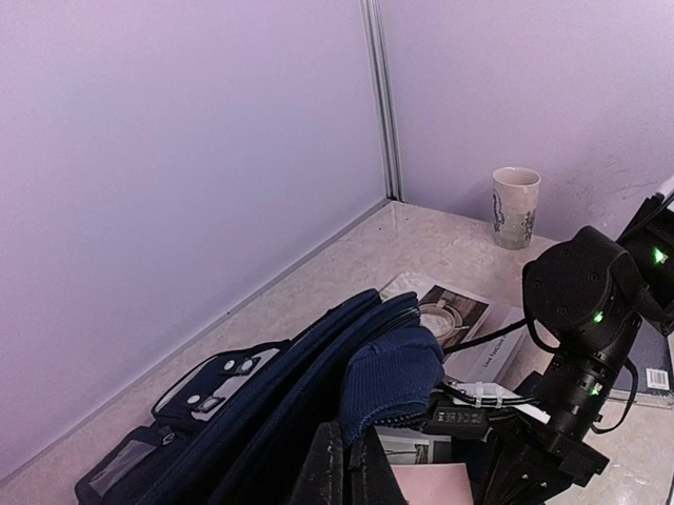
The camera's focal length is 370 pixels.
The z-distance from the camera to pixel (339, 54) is 70.2 cm.
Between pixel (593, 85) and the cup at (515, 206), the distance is 28.2 cm.
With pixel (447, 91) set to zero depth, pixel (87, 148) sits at -32.8 cm.
